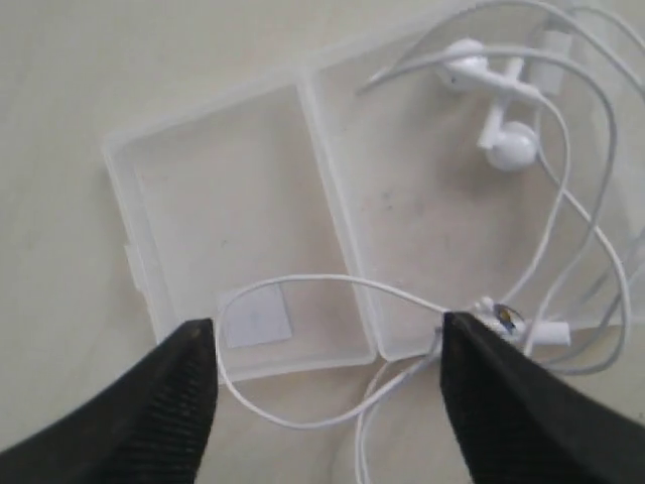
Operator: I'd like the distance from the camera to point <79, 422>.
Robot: 7.5 cm
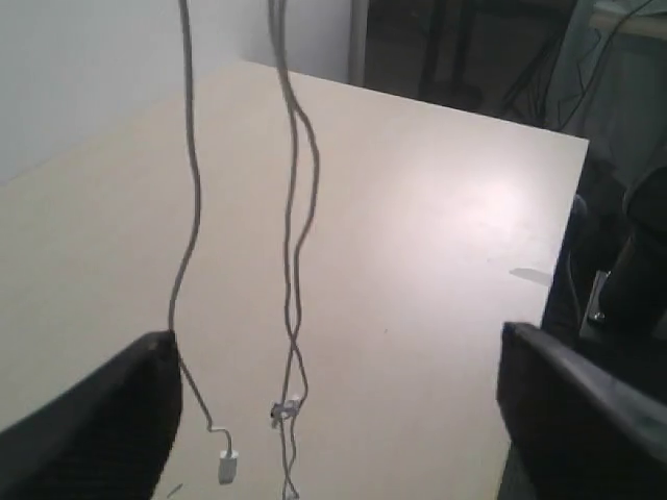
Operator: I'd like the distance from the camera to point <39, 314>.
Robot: 51.6 cm
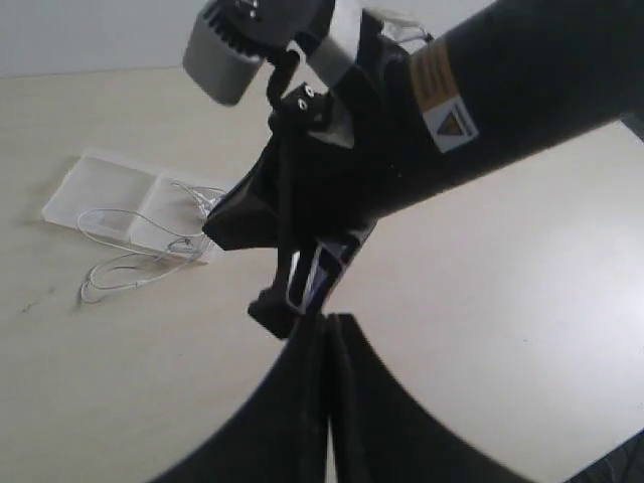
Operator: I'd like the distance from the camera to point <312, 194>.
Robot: 24.8 cm
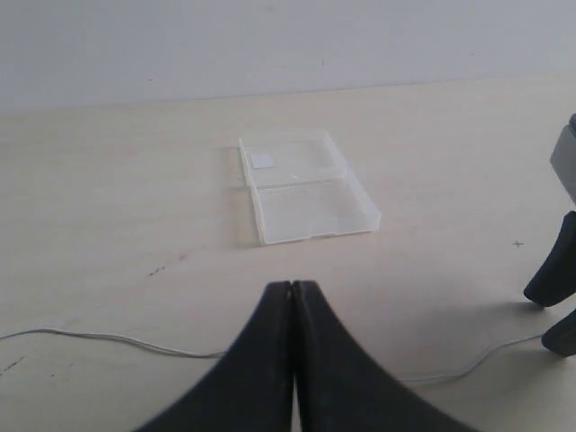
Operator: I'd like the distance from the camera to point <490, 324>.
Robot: 32.7 cm
